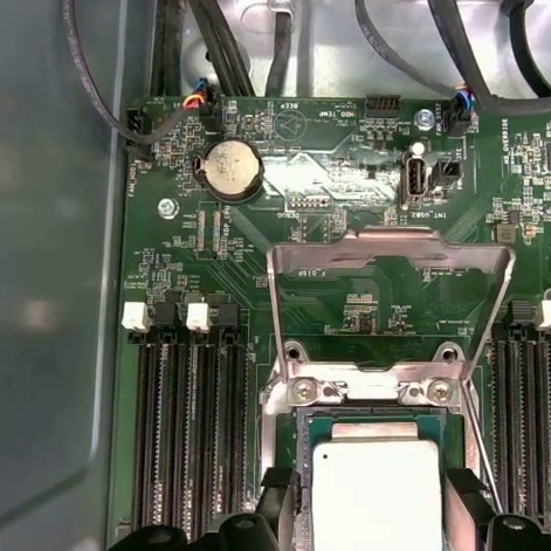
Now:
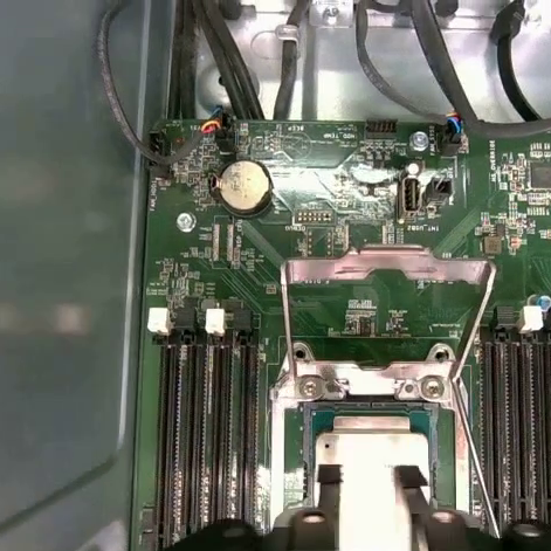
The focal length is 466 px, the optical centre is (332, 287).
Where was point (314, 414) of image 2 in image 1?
[309, 421]
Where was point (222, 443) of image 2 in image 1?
[207, 453]
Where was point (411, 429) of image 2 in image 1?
[418, 436]
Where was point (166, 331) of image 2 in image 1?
[143, 328]
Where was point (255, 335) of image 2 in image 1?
[243, 332]
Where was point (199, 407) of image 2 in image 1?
[181, 413]
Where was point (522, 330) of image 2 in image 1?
[540, 327]
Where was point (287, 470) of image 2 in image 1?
hidden
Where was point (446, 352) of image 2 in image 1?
[455, 352]
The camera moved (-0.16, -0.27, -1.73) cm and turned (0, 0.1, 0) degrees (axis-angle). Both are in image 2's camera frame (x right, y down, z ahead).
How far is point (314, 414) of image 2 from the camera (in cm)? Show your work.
In image 1: (309, 421)
Lens distortion: small
With the camera's turn undone = (309, 421) rotated by (0, -0.1, 0) degrees = (308, 421)
Parallax in y = 421 - 414 = 7 px, too small to triangulate
Depth ≈ 17.4 cm
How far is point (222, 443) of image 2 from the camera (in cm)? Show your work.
In image 1: (207, 453)
Lens distortion: small
With the camera's turn undone = (207, 453) rotated by (0, -0.1, 0) degrees = (206, 453)
Parallax in x = 206 - 222 = -16 px
Pixels from centre = 206 - 332 = -126 px
Depth = (focal length × move right - pixels from centre × move ahead) / parallax = (466 × (-0.16) - (-126) × (-1.73)) / (-16) = (-74.56 - 217.98) / (-16) = -292.54 / (-16) = 18.3 cm
